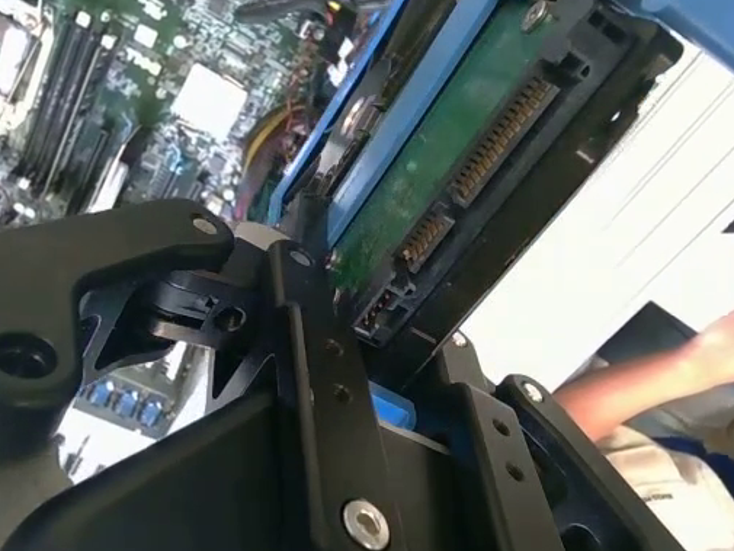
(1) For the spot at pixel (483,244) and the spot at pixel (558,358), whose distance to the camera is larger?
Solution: the spot at pixel (558,358)
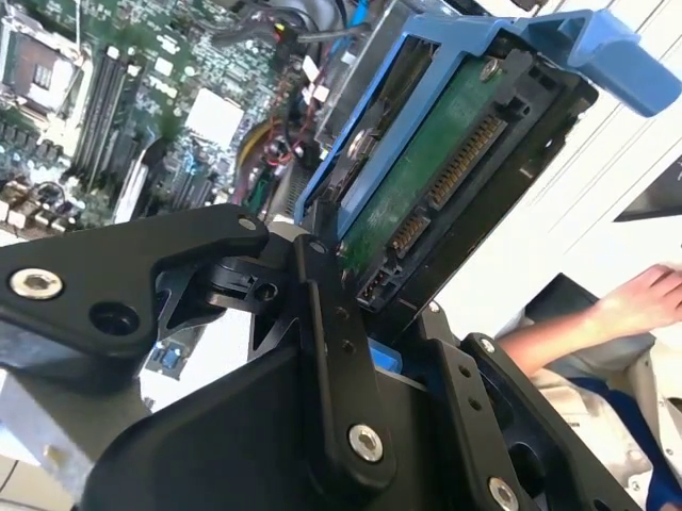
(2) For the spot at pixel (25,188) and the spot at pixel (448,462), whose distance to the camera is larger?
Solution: the spot at pixel (25,188)
